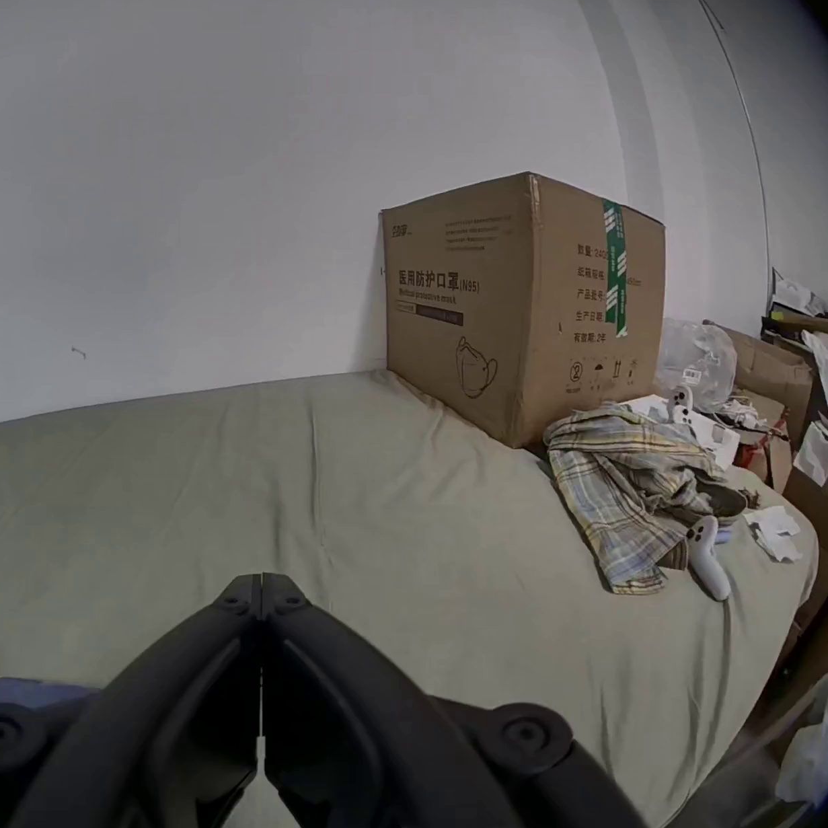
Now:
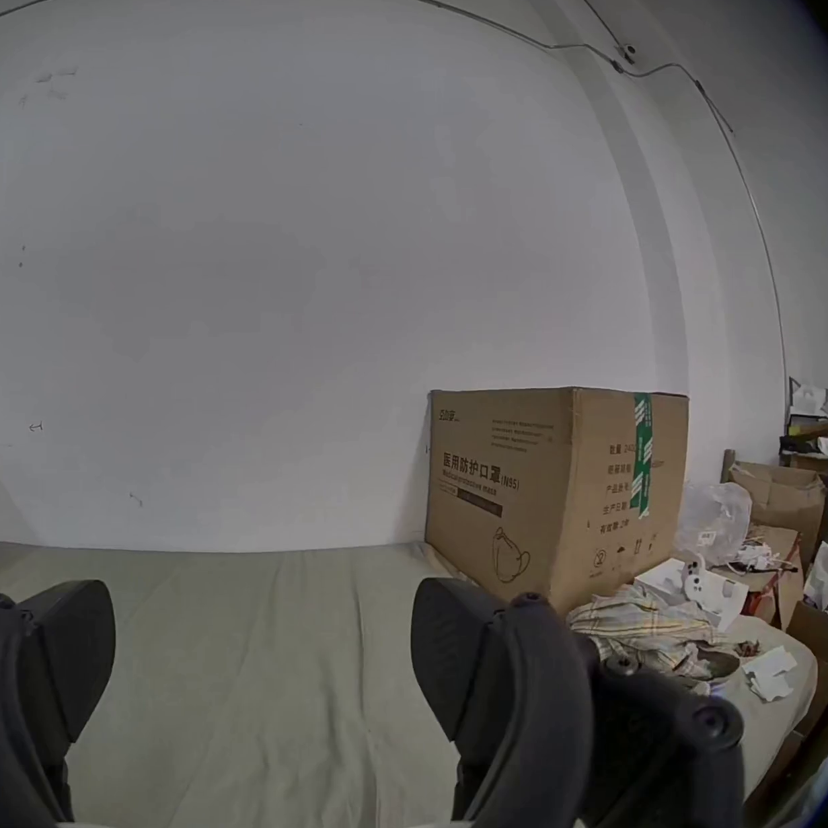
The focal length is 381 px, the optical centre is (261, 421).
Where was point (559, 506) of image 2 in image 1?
[525, 303]
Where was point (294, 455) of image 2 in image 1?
[237, 282]
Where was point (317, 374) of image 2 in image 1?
[253, 195]
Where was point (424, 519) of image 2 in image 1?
[384, 344]
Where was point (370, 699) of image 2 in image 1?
[324, 512]
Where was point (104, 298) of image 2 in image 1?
[23, 156]
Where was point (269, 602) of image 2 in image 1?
[218, 429]
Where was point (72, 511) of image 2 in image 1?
[19, 379]
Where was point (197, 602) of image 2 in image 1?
[142, 438]
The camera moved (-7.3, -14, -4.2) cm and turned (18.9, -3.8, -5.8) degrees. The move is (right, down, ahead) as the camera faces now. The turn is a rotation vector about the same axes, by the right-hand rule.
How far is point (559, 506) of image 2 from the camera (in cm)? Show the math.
In image 1: (525, 303)
Lens distortion: too large to triangulate
Depth by eye ~ 57.4 cm
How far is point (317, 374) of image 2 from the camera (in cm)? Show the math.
In image 1: (253, 195)
Lens distortion: too large to triangulate
Depth by eye ~ 112.3 cm
